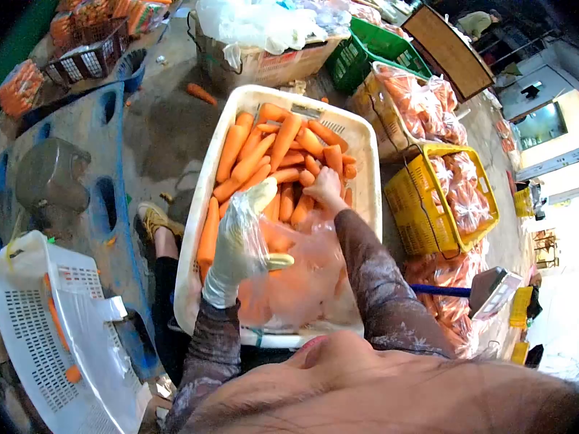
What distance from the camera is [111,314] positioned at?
44.1 cm

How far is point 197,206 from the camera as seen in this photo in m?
0.447

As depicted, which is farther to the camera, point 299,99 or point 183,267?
point 299,99

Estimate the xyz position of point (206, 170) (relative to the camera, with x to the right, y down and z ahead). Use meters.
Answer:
(-0.185, -0.107, 0.471)

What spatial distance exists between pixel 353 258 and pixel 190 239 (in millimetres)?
336

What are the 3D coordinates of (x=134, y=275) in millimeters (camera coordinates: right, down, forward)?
(-468, 174, 538)

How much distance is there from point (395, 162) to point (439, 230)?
13.90 inches

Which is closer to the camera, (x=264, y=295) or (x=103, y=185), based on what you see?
(x=264, y=295)

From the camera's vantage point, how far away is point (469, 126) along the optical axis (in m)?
1.727

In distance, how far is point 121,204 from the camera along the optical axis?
57.5 centimetres

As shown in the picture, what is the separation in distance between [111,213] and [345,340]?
0.766 metres

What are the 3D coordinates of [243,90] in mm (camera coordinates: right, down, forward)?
(-129, -364, 555)

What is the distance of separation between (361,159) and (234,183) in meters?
0.410

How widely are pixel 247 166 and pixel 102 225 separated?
1.704 feet

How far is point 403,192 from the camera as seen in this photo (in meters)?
0.902

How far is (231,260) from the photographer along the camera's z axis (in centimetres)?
28.3

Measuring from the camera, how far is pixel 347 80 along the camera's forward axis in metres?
1.022

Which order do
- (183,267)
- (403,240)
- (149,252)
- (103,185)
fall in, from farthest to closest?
(403,240), (149,252), (103,185), (183,267)

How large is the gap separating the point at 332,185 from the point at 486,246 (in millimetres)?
1045

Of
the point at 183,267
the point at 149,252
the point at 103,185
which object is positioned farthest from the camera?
the point at 149,252

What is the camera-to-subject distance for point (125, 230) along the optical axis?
1.858 feet

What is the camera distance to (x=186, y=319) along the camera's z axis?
0.381 m
